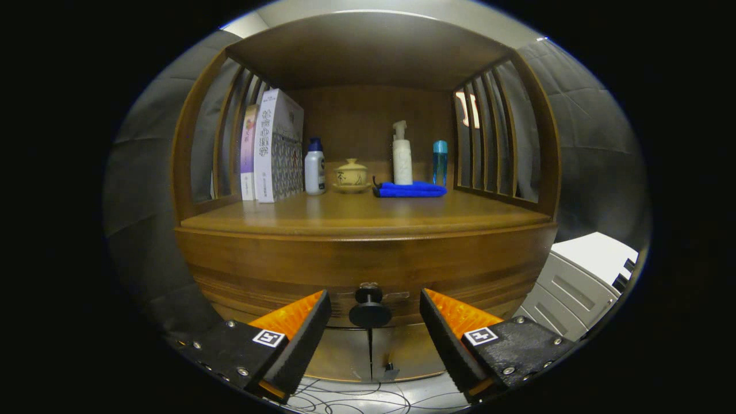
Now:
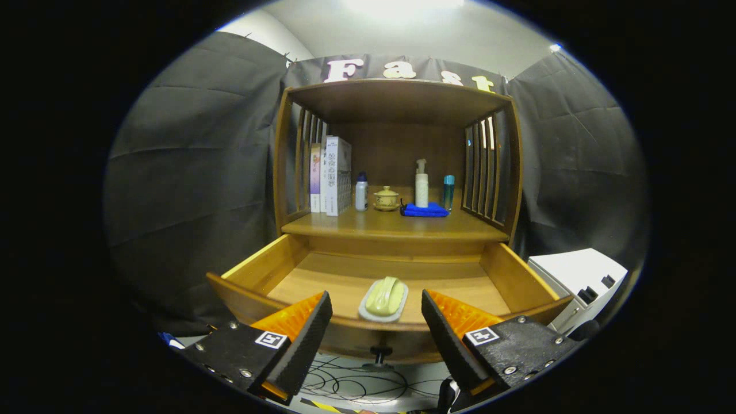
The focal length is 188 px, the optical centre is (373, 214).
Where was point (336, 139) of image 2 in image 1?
[275, 92]
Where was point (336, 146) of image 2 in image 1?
[274, 101]
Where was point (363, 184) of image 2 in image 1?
[316, 154]
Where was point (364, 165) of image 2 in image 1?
[320, 134]
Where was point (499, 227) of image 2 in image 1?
[529, 206]
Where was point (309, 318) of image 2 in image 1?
on the gripper
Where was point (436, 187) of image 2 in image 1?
[420, 161]
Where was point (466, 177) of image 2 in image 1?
[459, 149]
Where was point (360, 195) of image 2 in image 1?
[311, 171]
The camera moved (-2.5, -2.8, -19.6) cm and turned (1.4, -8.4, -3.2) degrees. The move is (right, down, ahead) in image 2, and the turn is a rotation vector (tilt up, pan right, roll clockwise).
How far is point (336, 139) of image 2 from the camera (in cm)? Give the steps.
In image 1: (275, 92)
Lens distortion: too large to triangulate
Depth ≈ 45.9 cm
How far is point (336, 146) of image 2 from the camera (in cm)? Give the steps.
In image 1: (274, 101)
Lens distortion: too large to triangulate
Depth ≈ 46.4 cm
